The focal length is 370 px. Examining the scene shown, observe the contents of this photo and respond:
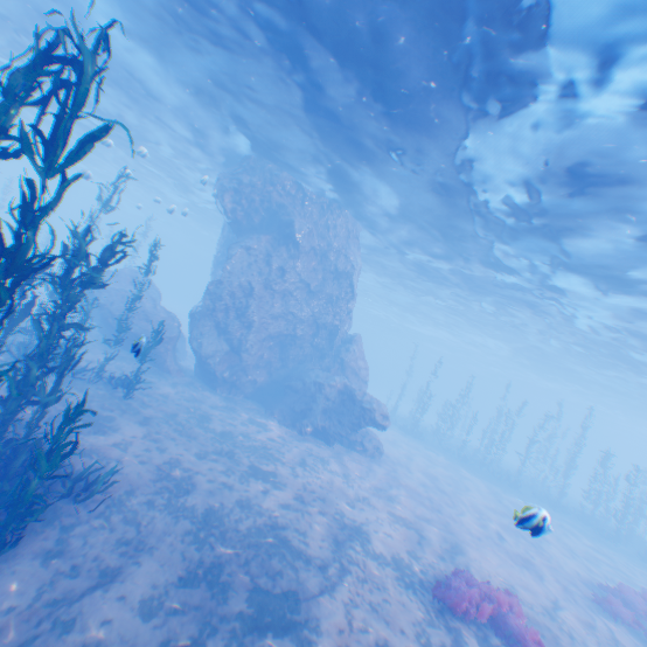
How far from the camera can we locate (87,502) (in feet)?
27.3

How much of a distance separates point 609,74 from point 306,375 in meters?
16.9

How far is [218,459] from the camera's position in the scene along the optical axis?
12.0m

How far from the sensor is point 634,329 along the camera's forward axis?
21.7 metres

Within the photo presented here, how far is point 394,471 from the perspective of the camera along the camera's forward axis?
19568 mm

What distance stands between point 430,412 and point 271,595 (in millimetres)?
73896

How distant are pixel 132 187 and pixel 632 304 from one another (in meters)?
54.0

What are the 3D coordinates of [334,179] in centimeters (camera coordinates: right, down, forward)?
(61, -775, 1961)

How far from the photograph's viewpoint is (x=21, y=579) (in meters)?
6.46

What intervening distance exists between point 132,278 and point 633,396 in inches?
1938

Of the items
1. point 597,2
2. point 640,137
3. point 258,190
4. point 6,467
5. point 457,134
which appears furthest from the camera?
point 258,190

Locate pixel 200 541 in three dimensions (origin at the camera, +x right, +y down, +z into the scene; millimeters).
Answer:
(-2647, 4672, 8389)

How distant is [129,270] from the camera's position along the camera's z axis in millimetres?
22796

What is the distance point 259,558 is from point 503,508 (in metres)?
19.1

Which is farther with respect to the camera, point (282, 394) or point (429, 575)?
point (282, 394)

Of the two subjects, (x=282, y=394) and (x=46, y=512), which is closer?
(x=46, y=512)

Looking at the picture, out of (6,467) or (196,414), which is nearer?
(6,467)

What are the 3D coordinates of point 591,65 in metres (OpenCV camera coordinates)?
(6.02, -5.79, 7.95)

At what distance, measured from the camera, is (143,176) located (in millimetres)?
40084

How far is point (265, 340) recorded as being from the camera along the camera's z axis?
21.1m

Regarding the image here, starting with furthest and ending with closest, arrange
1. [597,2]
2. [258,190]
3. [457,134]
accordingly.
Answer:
1. [258,190]
2. [457,134]
3. [597,2]

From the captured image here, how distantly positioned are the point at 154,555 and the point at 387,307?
48.9 m

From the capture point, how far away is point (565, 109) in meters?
9.32
